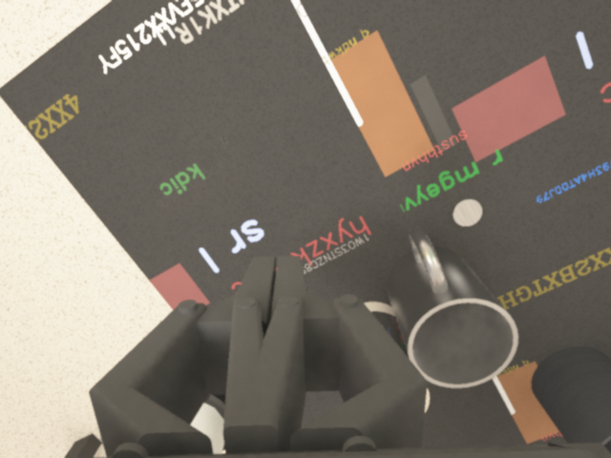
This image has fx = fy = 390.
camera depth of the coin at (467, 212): 0.307 meters.
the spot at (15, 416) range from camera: 1.256 meters.
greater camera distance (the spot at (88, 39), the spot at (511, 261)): The spot at (511, 261).
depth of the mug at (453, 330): 0.316 meters.
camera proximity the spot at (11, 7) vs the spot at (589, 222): The spot at (589, 222).
